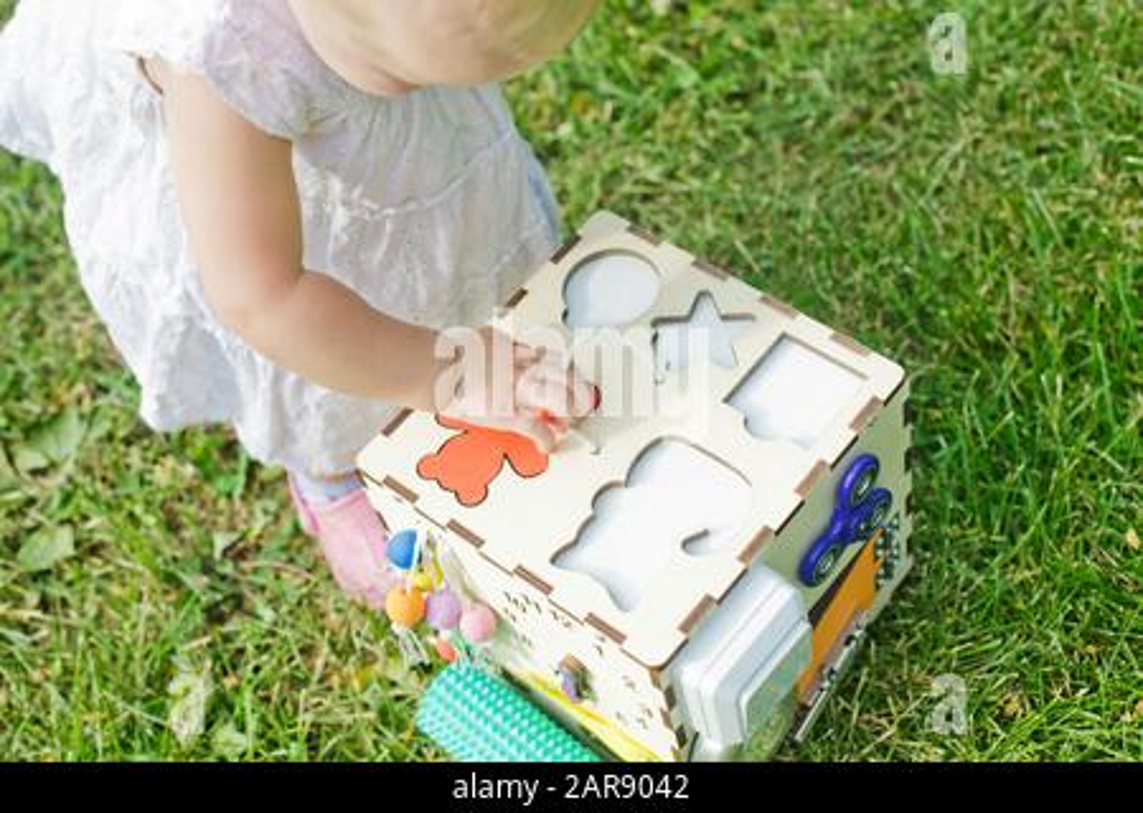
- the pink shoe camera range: 1.66 m
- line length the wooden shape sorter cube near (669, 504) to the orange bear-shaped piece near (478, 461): 0.11 m
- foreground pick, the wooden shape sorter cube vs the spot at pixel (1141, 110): the wooden shape sorter cube
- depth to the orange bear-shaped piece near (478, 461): 1.40 m
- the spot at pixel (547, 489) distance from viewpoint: 1.38 m
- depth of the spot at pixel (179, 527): 1.74 m
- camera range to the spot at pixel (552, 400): 1.38 m
